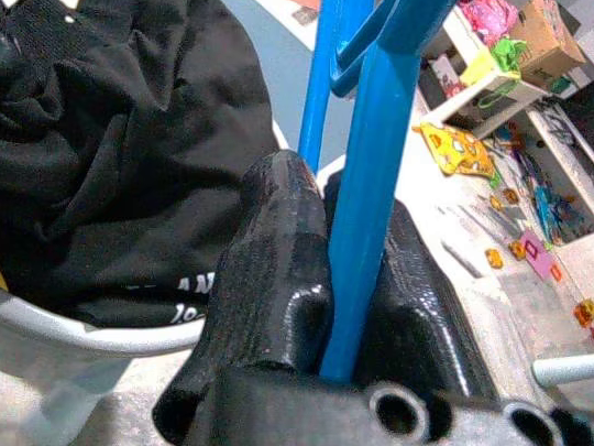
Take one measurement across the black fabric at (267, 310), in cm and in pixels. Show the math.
True span ≈ 1.8 cm
Edges: (212, 289), (326, 334)
Apparent span = sqrt((326 - 212)^2 + (334 - 289)^2) = 123 px
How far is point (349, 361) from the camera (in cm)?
6.2
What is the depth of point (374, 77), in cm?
6.1
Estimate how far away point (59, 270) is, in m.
0.253
